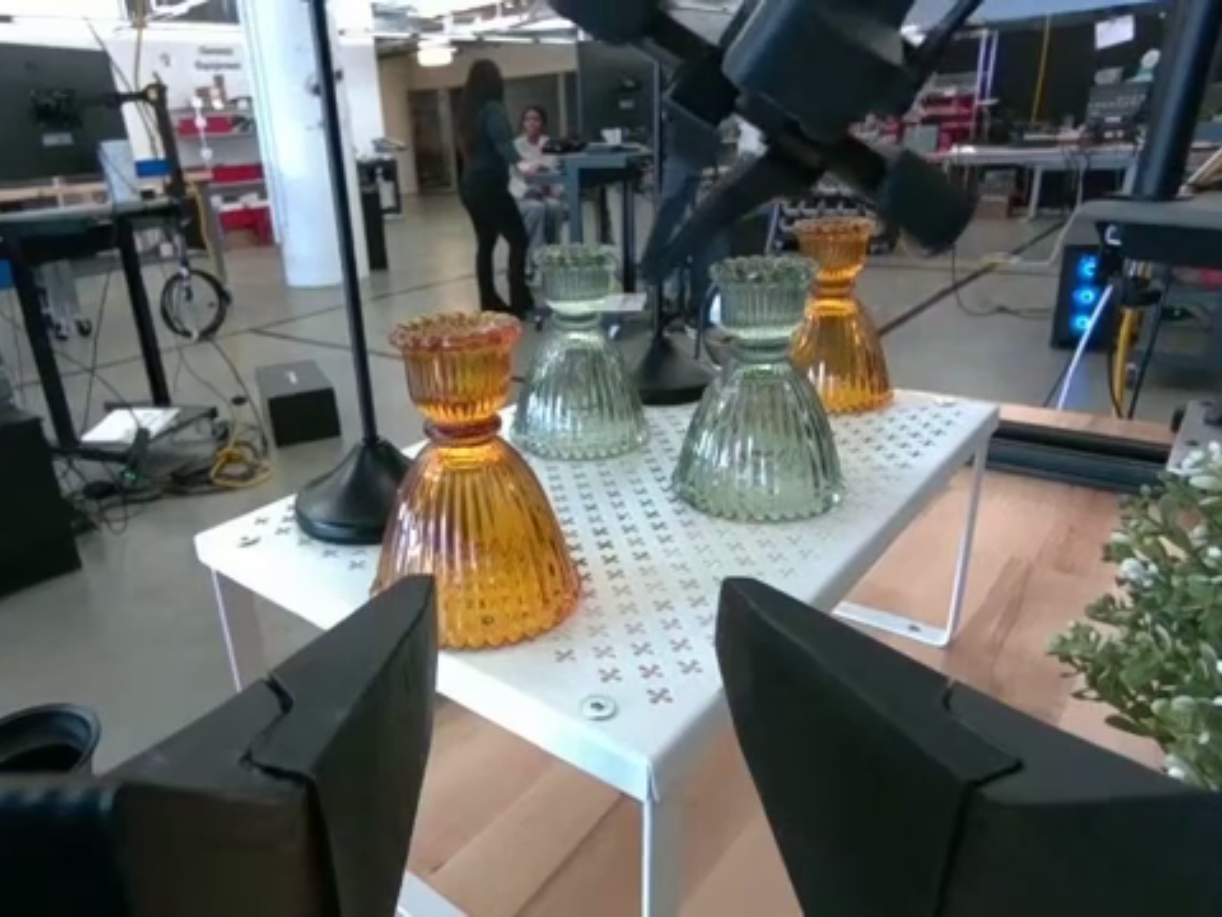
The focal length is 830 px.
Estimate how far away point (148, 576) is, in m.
2.381
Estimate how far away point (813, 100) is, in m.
0.276
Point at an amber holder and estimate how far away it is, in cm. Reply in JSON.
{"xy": [477, 485], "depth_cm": 25.5}
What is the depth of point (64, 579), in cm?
239.6
